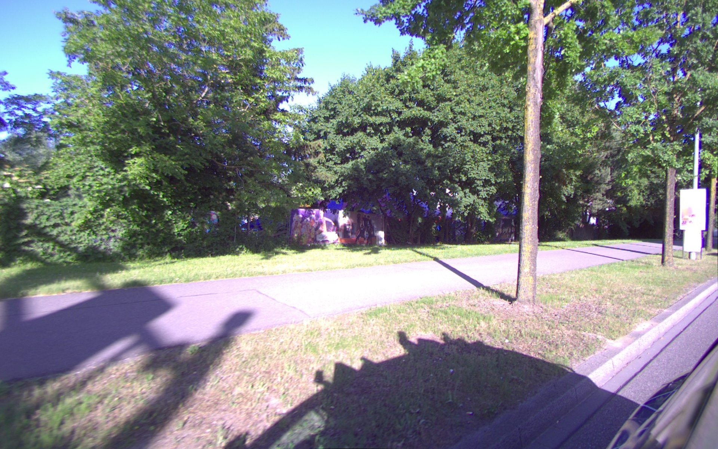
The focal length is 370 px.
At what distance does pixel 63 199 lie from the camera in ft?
35.9

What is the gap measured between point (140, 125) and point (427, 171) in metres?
12.9

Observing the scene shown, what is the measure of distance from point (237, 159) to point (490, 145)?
13.6 meters

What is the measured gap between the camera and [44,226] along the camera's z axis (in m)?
10.7

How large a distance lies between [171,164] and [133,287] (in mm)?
5873

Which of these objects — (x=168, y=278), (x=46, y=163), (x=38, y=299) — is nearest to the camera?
(x=38, y=299)

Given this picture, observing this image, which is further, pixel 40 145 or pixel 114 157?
pixel 40 145

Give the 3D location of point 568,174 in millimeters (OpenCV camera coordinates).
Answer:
(13714, -2783, 23720)

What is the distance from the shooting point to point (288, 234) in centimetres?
1777

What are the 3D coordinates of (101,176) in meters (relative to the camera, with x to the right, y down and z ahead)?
(-7.83, -1.32, 11.51)

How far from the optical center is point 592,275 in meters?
9.29

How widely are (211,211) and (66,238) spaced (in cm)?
447

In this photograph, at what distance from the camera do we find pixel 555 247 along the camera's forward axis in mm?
17044

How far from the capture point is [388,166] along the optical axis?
59.5 feet

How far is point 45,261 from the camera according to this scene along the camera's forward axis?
34.2ft

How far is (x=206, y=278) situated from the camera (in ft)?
23.0

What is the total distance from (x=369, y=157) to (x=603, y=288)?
39.2 ft

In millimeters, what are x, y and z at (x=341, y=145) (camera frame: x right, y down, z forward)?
(-666, -3804, 19650)

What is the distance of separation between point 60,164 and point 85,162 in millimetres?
1504

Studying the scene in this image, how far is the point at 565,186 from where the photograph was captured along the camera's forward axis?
77.4ft

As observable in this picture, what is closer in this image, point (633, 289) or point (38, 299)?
point (38, 299)

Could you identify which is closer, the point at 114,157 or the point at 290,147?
the point at 114,157

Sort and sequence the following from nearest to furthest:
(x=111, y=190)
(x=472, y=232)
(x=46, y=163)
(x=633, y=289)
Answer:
(x=633, y=289) → (x=111, y=190) → (x=46, y=163) → (x=472, y=232)
